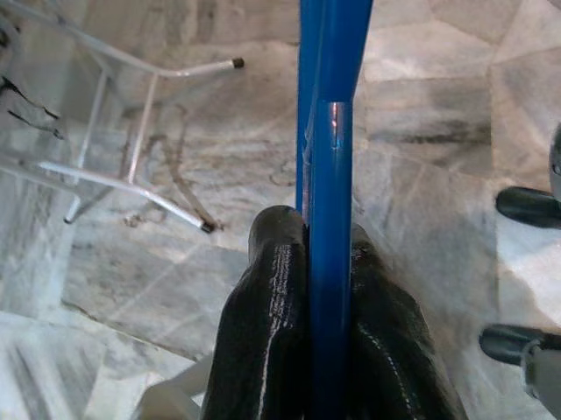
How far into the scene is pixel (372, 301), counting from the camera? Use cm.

6.1 cm

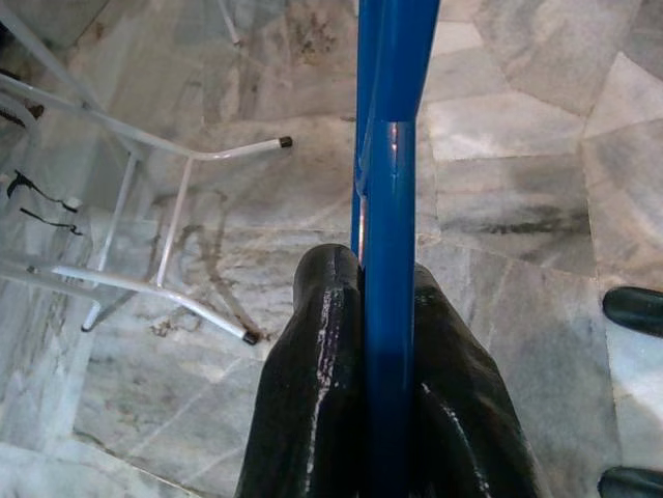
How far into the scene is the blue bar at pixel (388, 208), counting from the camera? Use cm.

6.1 cm

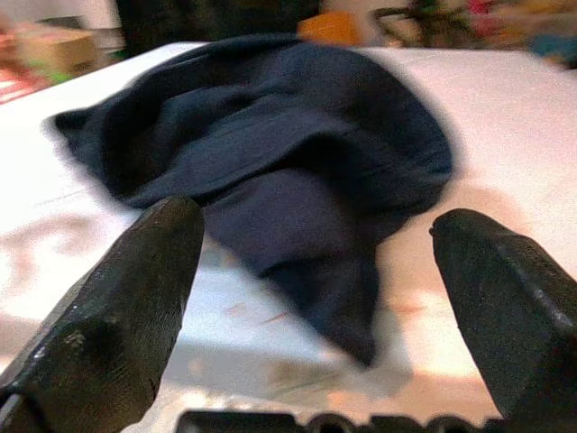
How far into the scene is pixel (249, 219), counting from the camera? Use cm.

15.5 cm

